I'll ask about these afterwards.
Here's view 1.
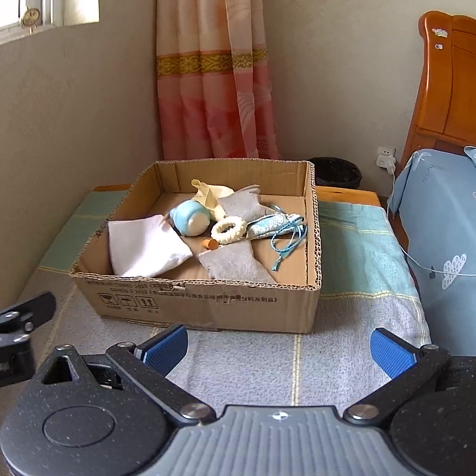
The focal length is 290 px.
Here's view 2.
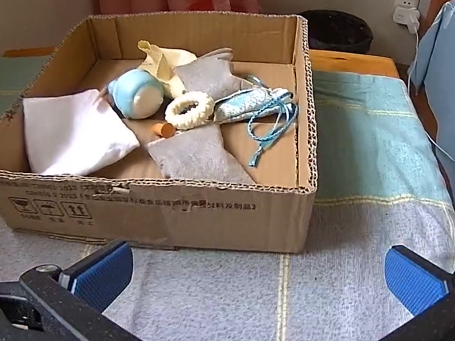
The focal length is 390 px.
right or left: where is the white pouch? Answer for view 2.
Left
